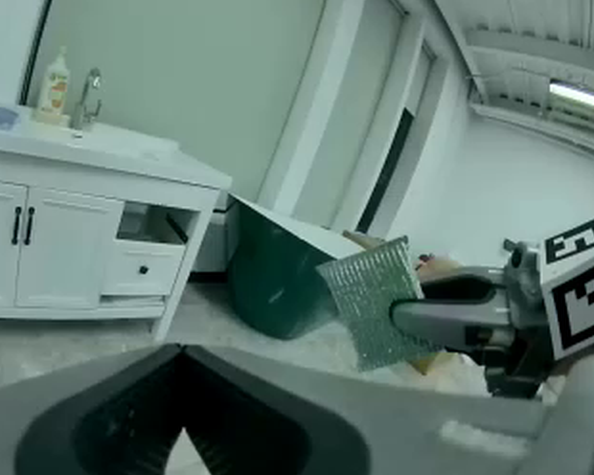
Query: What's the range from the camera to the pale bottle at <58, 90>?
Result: 703 mm
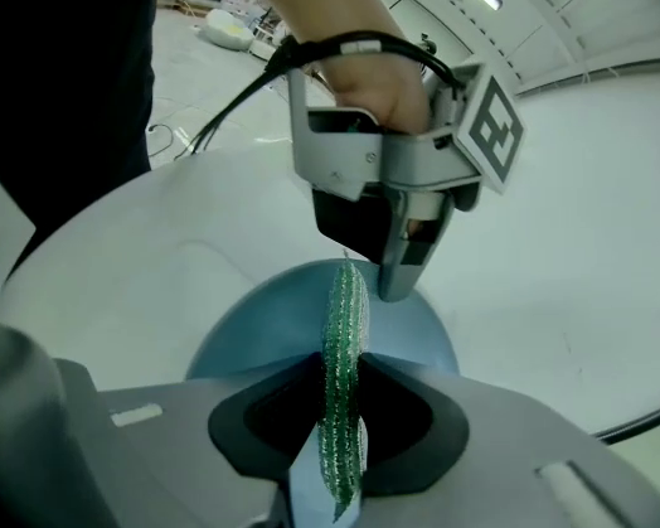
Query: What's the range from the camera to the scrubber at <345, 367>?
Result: 94 mm
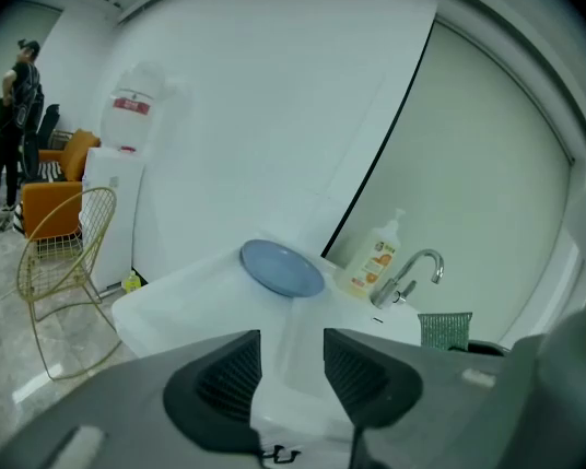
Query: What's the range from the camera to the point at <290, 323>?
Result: 296 mm
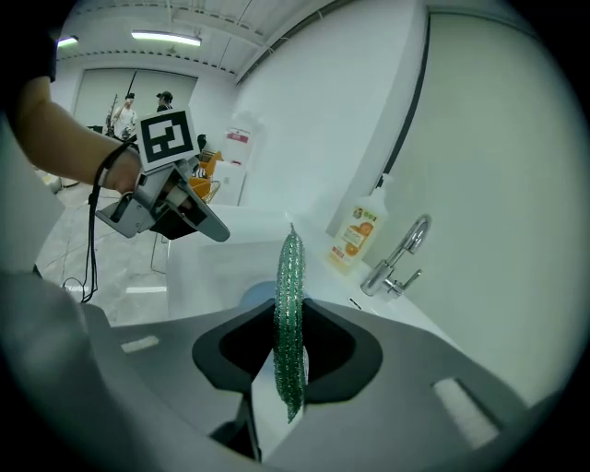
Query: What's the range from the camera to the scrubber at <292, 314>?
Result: 91 mm
